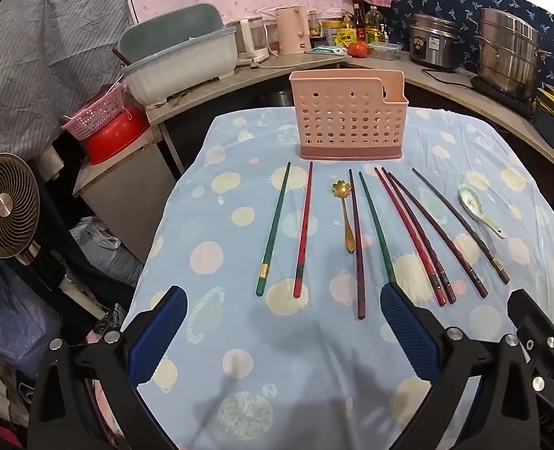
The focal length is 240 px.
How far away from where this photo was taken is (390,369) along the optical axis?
17.4 cm

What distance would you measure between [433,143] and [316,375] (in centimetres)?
45.8

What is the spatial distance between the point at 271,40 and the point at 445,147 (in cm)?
98.9

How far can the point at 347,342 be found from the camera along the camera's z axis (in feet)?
0.665

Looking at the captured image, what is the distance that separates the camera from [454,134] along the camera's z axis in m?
0.389

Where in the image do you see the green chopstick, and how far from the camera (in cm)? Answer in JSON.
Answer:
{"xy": [273, 231], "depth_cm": 31.0}

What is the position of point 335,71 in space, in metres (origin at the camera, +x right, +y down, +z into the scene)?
(0.096, -0.253, 0.324)

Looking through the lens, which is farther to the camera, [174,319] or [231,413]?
[231,413]

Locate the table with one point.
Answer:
(525,206)

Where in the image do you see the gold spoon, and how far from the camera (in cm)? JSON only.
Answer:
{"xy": [344, 216], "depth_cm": 30.8}

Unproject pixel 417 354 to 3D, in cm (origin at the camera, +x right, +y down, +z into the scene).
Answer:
(5.3, 5.0, 6.9)

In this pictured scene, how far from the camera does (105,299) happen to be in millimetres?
701

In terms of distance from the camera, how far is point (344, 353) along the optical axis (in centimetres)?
19.6

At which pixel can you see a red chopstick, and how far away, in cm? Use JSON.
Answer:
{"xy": [303, 231], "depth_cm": 30.0}

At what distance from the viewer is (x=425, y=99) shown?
63.6 centimetres

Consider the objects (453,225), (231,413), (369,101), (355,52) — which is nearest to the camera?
(231,413)

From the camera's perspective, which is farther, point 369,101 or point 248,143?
point 248,143

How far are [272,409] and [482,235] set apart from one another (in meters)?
0.337

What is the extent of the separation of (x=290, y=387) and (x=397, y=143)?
0.389m

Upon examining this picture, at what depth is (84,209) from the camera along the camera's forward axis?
0.728 meters

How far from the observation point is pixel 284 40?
32.99 inches
